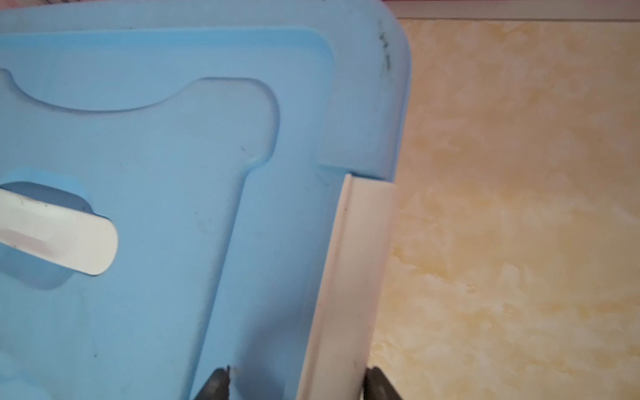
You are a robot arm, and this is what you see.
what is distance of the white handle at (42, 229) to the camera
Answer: 13.1 cm.
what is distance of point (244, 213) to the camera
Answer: 11.1 cm.
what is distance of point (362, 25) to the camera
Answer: 10.9 cm.
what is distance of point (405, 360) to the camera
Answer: 24.2 cm.
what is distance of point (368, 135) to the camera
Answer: 9.8 cm.
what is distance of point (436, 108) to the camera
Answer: 28.9 cm.
